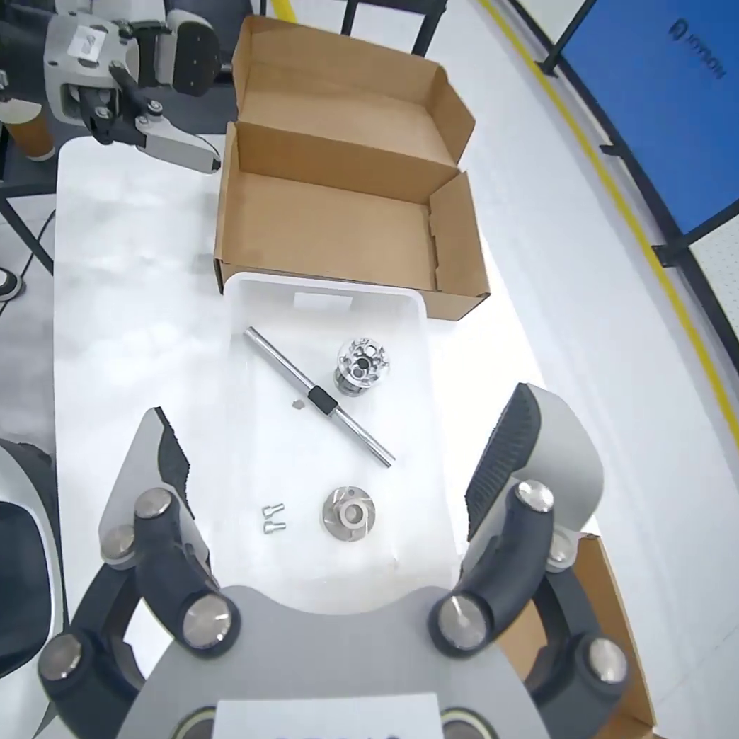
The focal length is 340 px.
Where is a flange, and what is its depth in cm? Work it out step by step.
Position in the image: (347, 514)
Edge pixels: (348, 486), (348, 541)
Size in pixels = 541 − 486 = 55 px
Actual size ≈ 5.4 cm
Depth = focal length × actual size ÷ size in pixels = 340 × 5.4 ÷ 55 = 33.4 cm
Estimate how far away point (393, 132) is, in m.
0.496
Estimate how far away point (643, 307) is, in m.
1.347
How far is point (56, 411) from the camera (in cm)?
31.5
